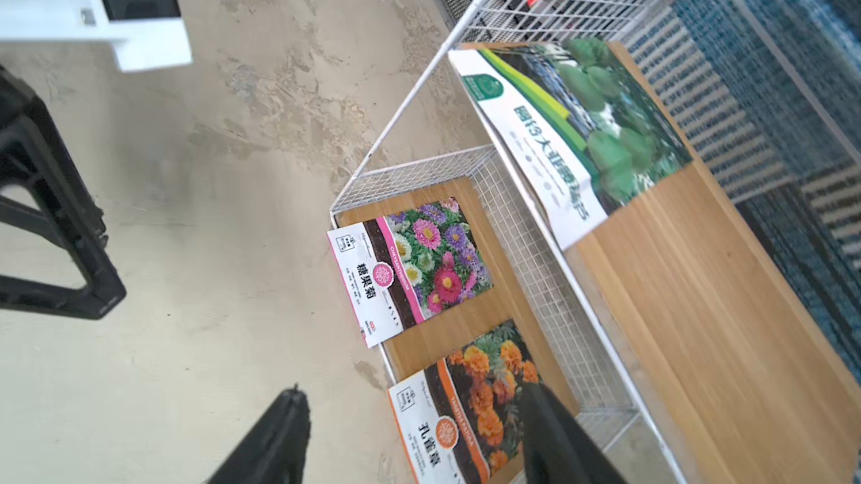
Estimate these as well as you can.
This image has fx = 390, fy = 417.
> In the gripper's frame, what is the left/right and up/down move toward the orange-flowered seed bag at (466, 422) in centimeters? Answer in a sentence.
Go 4.8 cm right and 27.0 cm down.
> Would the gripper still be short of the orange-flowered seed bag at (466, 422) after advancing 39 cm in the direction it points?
No.
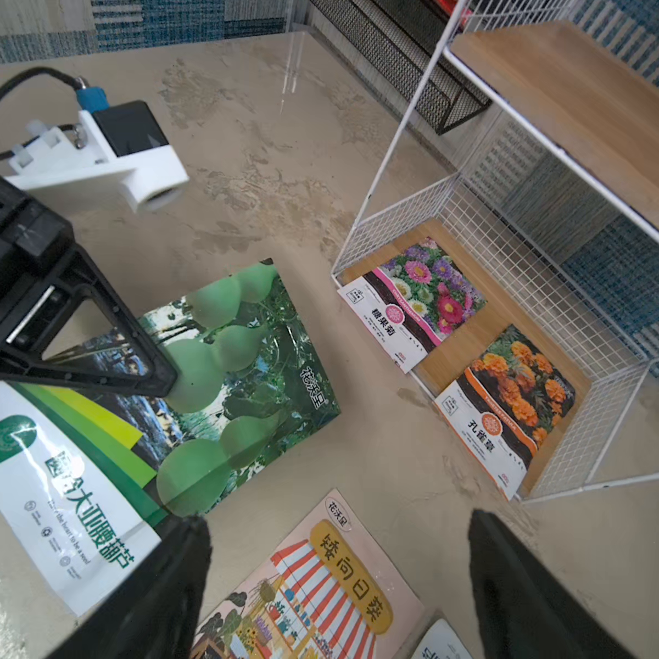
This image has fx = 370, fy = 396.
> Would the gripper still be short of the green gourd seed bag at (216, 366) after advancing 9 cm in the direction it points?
Yes.
